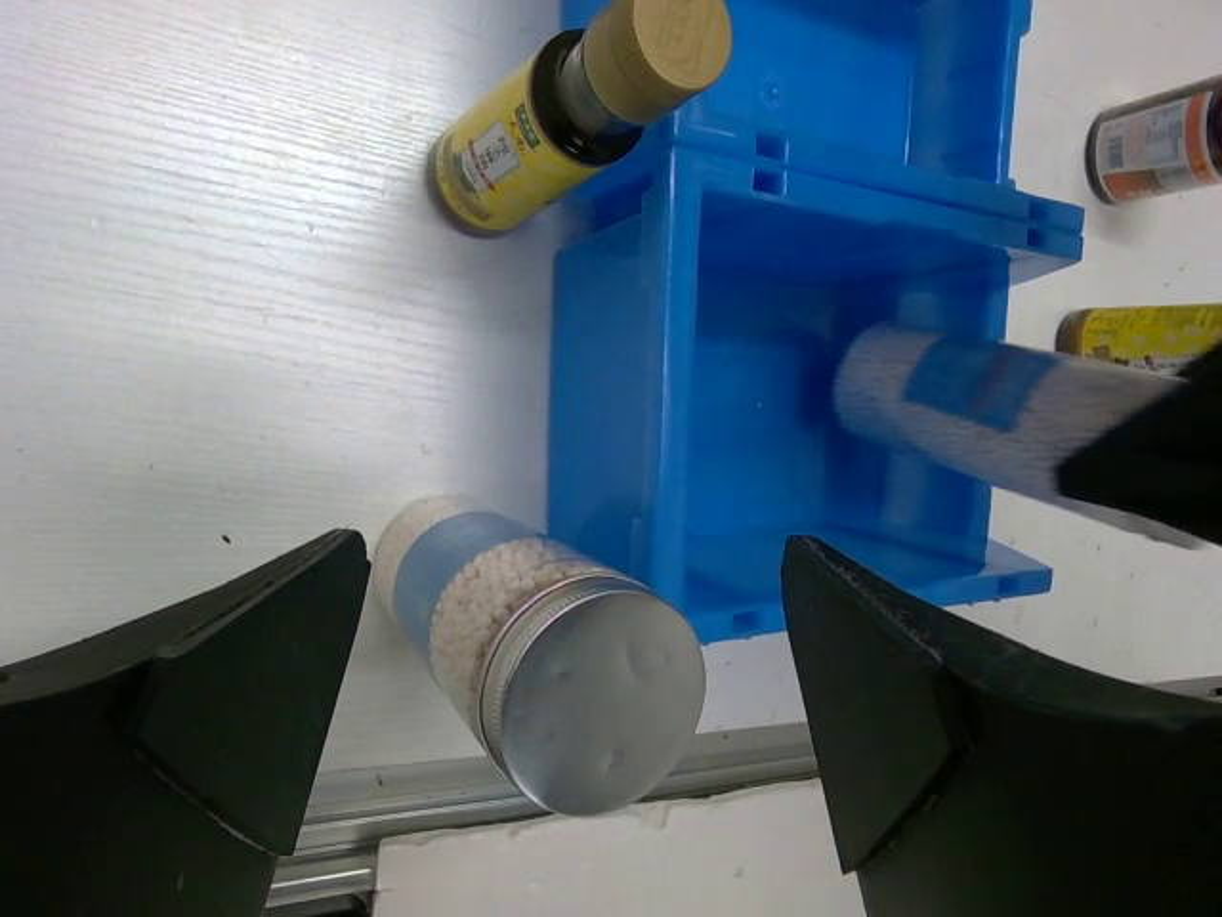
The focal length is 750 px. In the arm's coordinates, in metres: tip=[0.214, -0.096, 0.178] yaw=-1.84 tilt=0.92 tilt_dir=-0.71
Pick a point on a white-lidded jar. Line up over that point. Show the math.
White-lidded jar: at (569, 669)
Where the gripper would land: (377, 479)
Offset right in the picture ~ 0.010 m
Offset up in the picture ~ -0.032 m
Picture right, in the arm's axes = (cos(yaw), sin(yaw)) = (cos(-1.84), sin(-1.84)) = (-0.266, -0.964)
Picture up, in the arm's axes = (-sin(yaw), cos(yaw)) = (0.964, -0.266)
Move = offset right * picture right + offset up * picture up = 0.010 * (-0.266, -0.964) + (-0.032) * (0.964, -0.266) = (-0.034, -0.001) m
New position = tip + move = (0.214, -0.096) + (-0.034, -0.001) = (0.180, -0.097) m
Distance to move = sqrt((-0.034)**2 + (-0.001)**2) = 0.034 m
Lined up before the move (within 0.02 m)? 0.034 >= 0.02, so no
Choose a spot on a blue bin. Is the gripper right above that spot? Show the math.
Blue bin: at (711, 310)
Where the gripper would land: (377, 479)
Offset right in the picture ~ 0.155 m
Offset up in the picture ~ 0.075 m
Picture right, in the arm's axes = (cos(yaw), sin(yaw)) = (cos(-1.84), sin(-1.84)) = (-0.266, -0.964)
Picture up, in the arm's axes = (-sin(yaw), cos(yaw)) = (0.964, -0.266)
Move = offset right * picture right + offset up * picture up = 0.155 * (-0.266, -0.964) + 0.075 * (0.964, -0.266) = (0.031, -0.169) m
New position = tip + move = (0.214, -0.096) + (0.031, -0.169) = (0.245, -0.265) m
Distance to move = sqrt(0.031**2 + (-0.169)**2) = 0.172 m
Lined up (within 0.02 m)? 0.172 >= 0.02, so no
